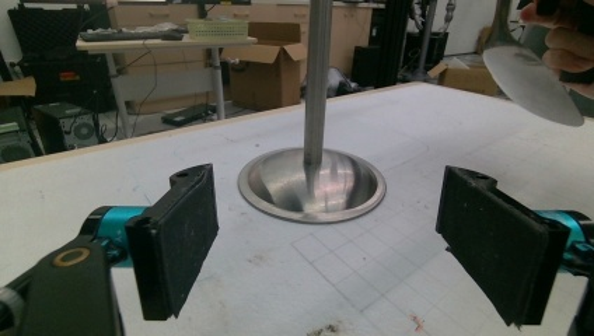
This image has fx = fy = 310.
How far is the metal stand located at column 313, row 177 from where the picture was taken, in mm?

~306 millimetres.

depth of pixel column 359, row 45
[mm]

~3317 millimetres.

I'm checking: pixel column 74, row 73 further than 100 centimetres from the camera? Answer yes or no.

Yes.

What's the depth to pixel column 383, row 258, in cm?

~22.3 centimetres.

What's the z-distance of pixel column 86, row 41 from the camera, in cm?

~132.9 centimetres.

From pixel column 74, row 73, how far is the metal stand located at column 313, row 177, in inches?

~99.3 inches.

